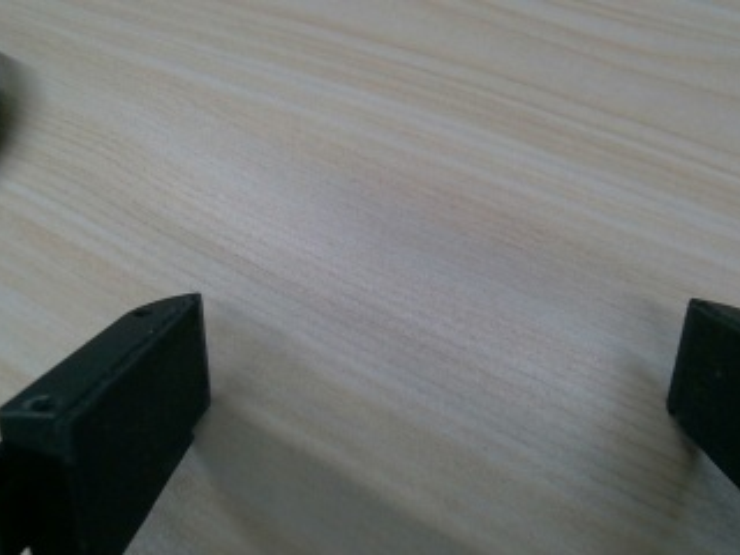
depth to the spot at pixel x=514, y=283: 11cm
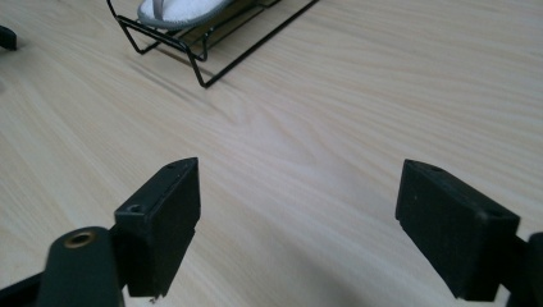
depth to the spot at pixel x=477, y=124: 19cm
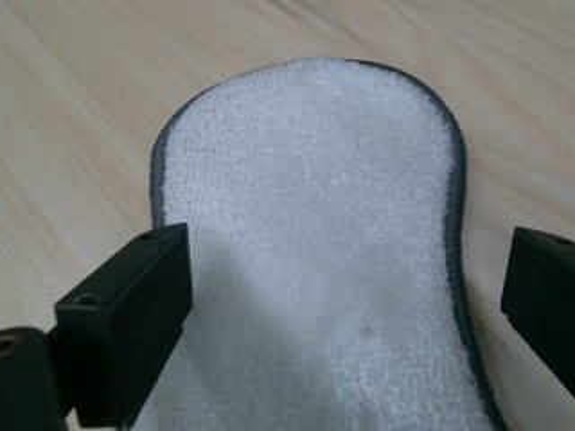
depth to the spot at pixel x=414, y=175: 11cm
